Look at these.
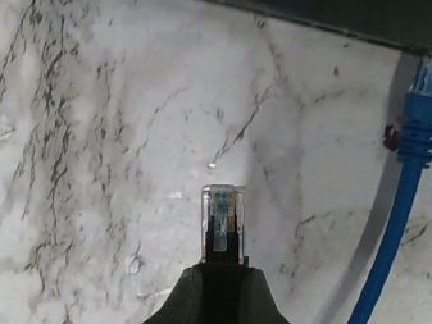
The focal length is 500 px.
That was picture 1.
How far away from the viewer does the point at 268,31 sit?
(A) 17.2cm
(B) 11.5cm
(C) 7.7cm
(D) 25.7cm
(A) 17.2cm
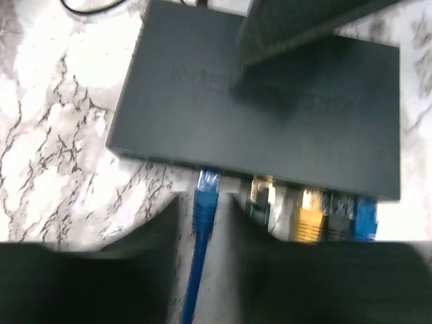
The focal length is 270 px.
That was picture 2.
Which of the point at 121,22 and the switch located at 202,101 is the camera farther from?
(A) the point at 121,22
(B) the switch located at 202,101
(A) the point at 121,22
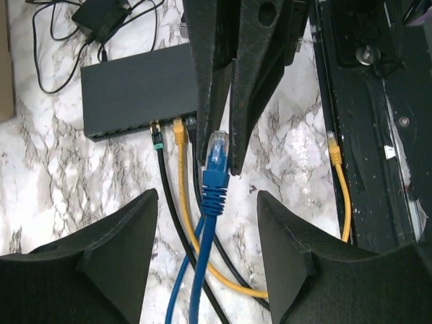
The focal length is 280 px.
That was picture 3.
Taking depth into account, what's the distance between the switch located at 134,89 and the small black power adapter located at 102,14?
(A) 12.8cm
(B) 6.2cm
(A) 12.8cm
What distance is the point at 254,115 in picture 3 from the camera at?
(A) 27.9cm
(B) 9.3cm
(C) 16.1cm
(C) 16.1cm
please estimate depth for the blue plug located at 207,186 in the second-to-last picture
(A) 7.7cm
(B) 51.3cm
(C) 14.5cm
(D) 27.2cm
(C) 14.5cm
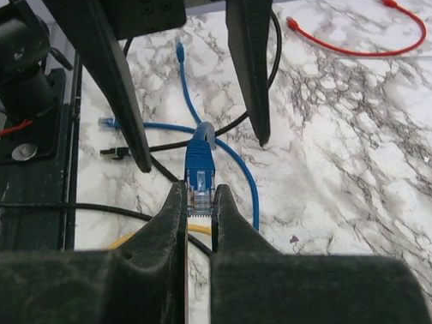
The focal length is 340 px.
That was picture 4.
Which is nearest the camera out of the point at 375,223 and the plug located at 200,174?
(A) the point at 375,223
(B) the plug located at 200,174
(B) the plug located at 200,174
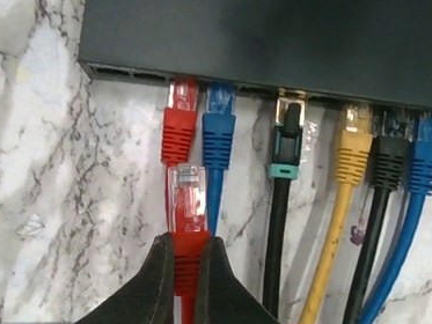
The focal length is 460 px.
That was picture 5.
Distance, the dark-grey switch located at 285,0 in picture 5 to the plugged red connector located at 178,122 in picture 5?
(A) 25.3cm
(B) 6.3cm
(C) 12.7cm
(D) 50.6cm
(B) 6.3cm
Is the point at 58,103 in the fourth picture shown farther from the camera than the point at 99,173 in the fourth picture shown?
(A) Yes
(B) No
(A) Yes
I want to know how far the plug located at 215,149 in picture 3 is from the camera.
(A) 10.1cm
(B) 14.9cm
(B) 14.9cm
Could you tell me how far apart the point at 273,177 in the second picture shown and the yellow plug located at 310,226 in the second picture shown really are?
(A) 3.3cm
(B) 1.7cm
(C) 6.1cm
(A) 3.3cm
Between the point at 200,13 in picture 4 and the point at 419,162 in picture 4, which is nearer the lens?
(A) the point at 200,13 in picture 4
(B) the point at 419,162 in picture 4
(B) the point at 419,162 in picture 4
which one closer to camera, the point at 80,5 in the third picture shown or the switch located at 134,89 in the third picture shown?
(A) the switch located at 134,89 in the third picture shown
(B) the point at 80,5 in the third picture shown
(A) the switch located at 134,89 in the third picture shown
